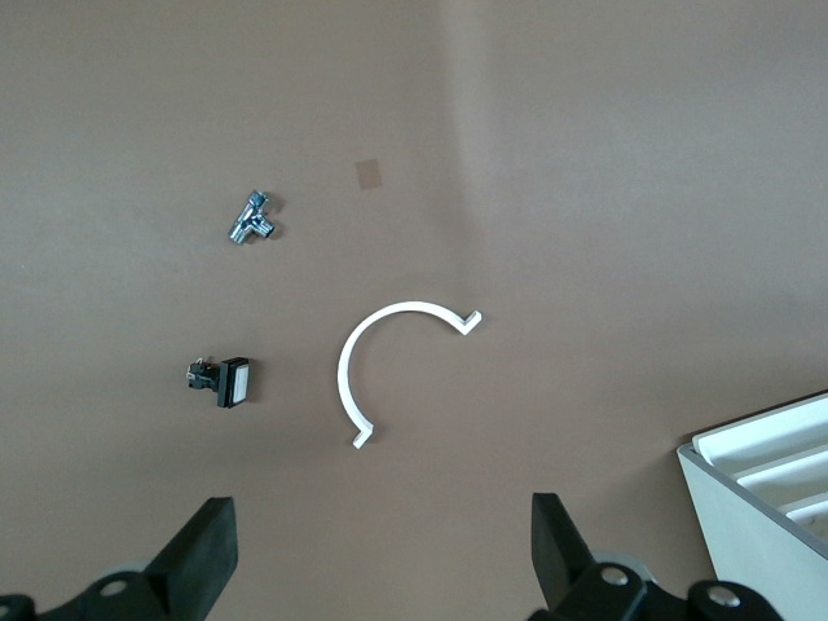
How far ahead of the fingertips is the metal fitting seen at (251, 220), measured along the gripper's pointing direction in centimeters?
37.6
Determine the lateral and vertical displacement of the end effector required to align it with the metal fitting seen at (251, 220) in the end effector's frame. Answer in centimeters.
left 16.6, up 13.1
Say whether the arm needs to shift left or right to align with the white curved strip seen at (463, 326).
right
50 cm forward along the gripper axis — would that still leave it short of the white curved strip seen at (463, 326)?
nope
